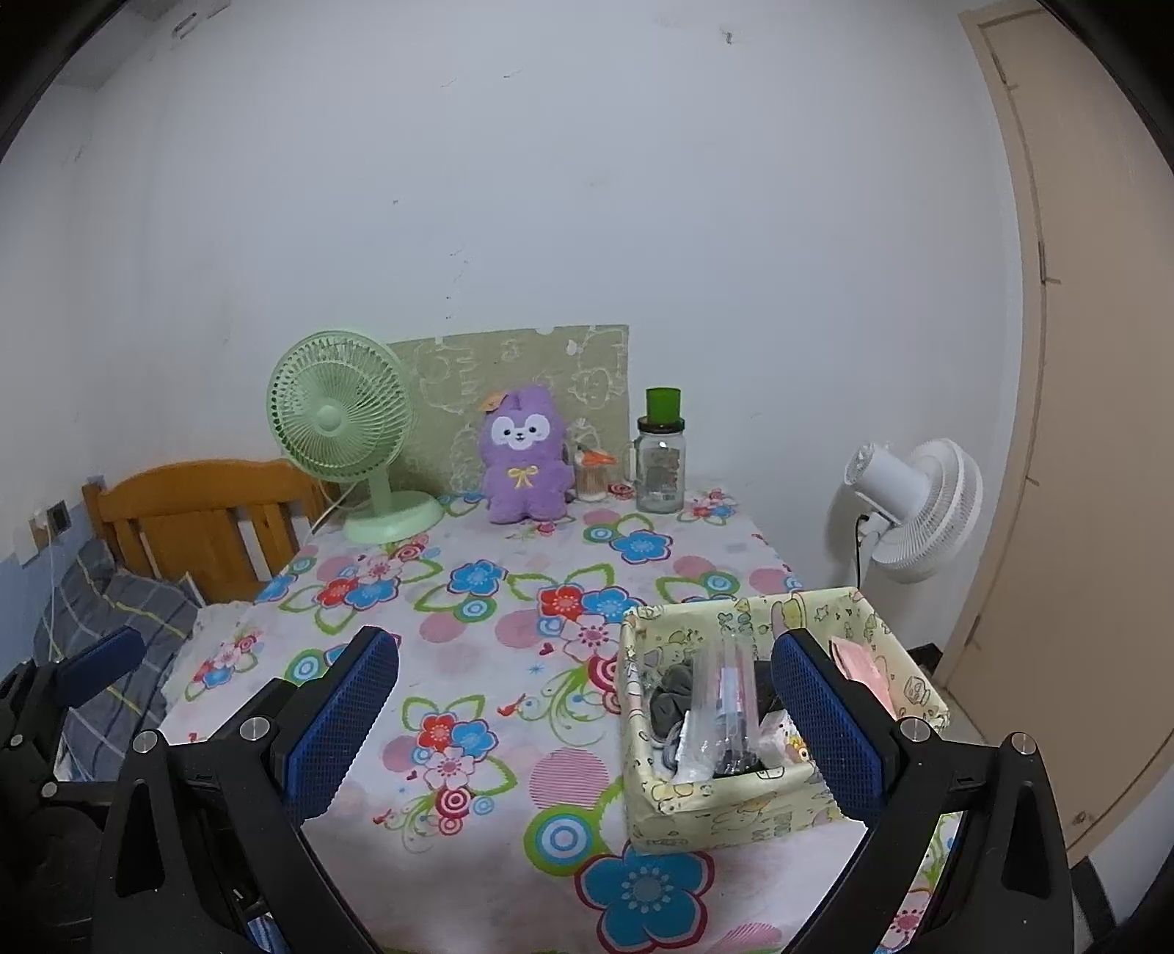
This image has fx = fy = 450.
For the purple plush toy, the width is 126 millimetres.
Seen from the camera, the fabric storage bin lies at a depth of 183 millimetres.
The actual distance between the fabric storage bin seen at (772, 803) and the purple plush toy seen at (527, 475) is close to 549 millimetres.
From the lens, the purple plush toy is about 662 millimetres away.
